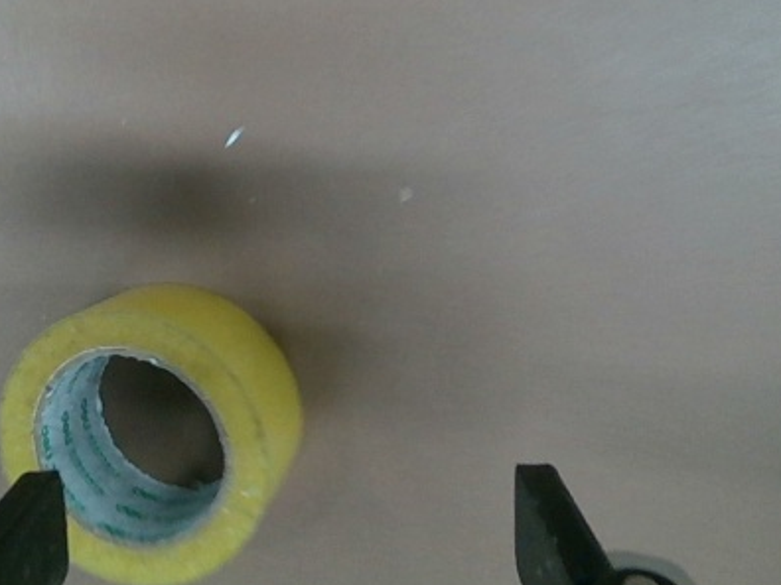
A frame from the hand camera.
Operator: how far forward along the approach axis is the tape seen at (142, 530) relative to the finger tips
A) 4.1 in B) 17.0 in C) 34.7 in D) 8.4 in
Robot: A
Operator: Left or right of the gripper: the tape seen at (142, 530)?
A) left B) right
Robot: A
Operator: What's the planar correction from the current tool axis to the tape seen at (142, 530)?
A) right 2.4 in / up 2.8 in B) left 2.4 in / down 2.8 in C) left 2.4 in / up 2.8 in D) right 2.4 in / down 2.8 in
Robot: B
